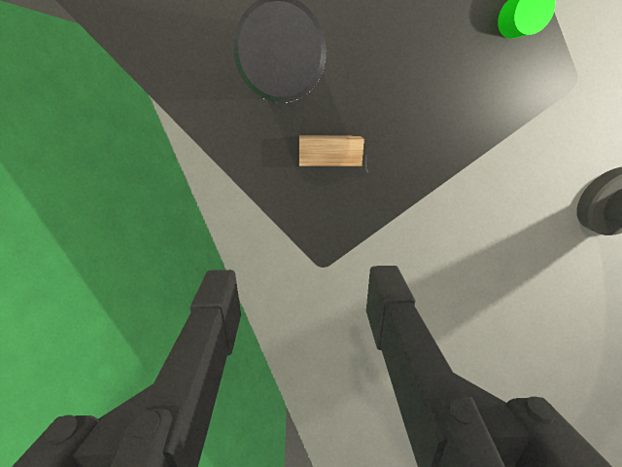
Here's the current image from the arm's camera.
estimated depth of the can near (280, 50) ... 21 centimetres
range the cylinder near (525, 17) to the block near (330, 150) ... 22 centimetres
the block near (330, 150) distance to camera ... 34 centimetres
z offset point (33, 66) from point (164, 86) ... 29 centimetres
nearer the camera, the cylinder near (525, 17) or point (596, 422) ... the cylinder near (525, 17)
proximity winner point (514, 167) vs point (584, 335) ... point (514, 167)
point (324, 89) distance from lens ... 33 centimetres
